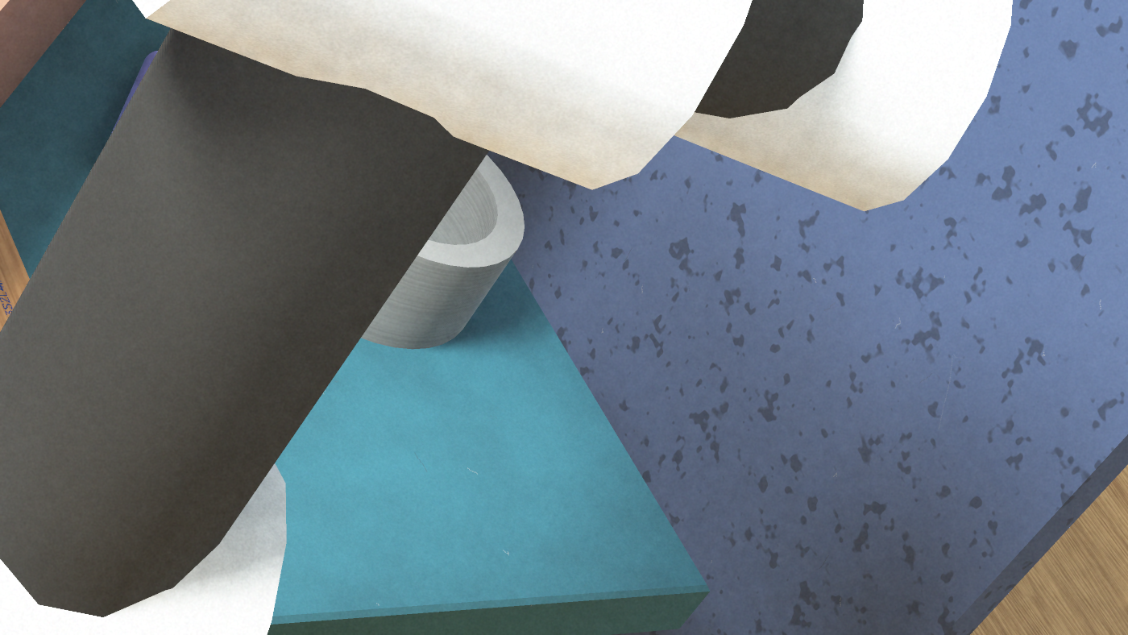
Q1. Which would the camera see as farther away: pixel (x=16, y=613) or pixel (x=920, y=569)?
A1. Pixel (x=920, y=569).

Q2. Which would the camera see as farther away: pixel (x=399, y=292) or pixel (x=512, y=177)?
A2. Pixel (x=512, y=177).

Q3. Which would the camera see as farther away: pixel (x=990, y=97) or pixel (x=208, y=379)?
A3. Pixel (x=990, y=97).

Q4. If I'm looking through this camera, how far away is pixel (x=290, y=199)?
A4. 22.4 inches.

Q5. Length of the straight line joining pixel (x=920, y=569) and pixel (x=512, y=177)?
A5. 13.7 inches.

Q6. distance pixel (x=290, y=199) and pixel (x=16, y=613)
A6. 6.1 inches.

